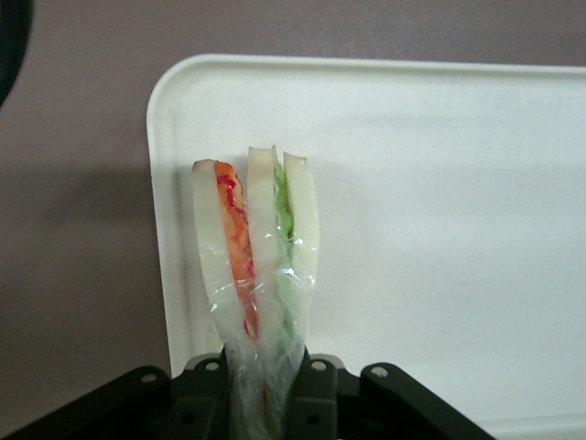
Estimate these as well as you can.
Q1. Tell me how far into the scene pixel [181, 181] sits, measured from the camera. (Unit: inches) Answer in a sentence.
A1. Pixel [181, 181] appears at a camera distance of 8 inches.

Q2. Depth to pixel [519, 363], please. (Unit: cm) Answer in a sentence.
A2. The camera sees pixel [519, 363] at a depth of 26 centimetres.

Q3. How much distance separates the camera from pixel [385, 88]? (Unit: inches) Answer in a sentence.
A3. The camera sees pixel [385, 88] at a depth of 8 inches.

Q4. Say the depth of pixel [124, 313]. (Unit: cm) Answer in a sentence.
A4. Looking through the camera, pixel [124, 313] is about 22 centimetres away.

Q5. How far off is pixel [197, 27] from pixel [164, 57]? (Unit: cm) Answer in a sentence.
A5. A string stretched from pixel [164, 57] to pixel [197, 27] would measure 2 centimetres.

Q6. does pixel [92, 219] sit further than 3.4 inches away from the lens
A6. Yes.

